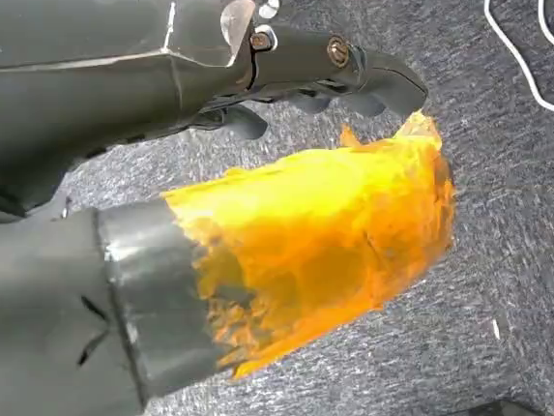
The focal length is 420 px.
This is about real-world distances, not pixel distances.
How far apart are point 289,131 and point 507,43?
1.201 feet

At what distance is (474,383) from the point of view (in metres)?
0.507

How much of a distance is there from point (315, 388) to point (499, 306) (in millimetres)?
299

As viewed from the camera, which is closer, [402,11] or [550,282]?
[550,282]

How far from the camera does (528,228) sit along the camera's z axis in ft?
1.668

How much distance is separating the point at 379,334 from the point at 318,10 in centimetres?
58.0

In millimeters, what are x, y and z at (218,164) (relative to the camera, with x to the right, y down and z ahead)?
(-112, -83, 824)

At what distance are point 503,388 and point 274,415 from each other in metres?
0.350

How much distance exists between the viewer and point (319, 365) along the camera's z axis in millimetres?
630

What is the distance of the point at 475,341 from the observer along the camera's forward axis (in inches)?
20.33

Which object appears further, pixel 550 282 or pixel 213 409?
pixel 213 409

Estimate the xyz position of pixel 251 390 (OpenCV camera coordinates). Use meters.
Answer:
(-0.040, 0.303, 0.687)

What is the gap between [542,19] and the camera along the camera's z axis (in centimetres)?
55.3

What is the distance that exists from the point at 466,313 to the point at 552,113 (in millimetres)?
294

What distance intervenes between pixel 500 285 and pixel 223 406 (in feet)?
1.617

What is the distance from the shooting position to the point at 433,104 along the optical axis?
61.6 cm

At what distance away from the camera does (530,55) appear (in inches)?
21.74

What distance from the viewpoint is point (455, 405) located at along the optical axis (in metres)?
0.514

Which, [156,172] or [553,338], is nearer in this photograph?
[553,338]

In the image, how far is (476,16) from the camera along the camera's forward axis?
60.7 centimetres

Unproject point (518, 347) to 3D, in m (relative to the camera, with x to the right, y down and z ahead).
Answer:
(0.305, 0.177, 0.487)
